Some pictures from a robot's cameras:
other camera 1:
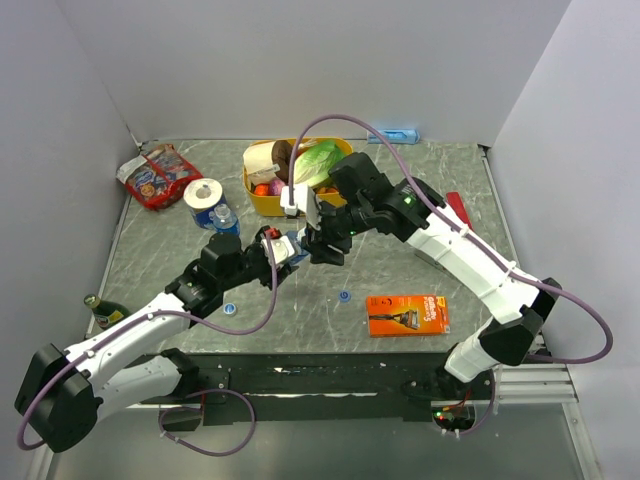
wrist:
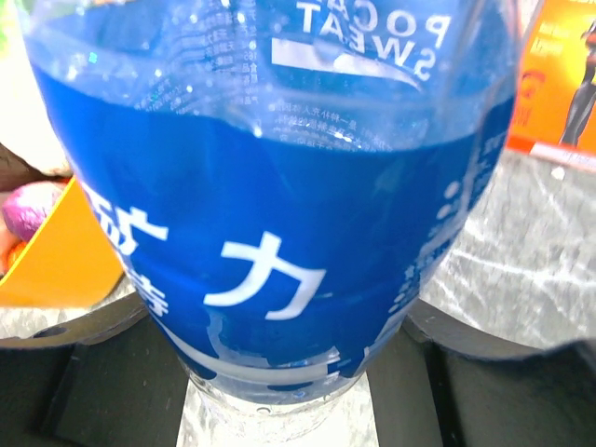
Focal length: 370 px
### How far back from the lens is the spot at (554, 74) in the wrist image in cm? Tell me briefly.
The spot at (554, 74) in the wrist image sits about 29.4 centimetres away.

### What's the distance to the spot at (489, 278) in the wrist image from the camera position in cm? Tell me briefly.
About 27.8 centimetres.

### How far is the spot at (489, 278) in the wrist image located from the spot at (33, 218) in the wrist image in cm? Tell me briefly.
35.4 centimetres or so.

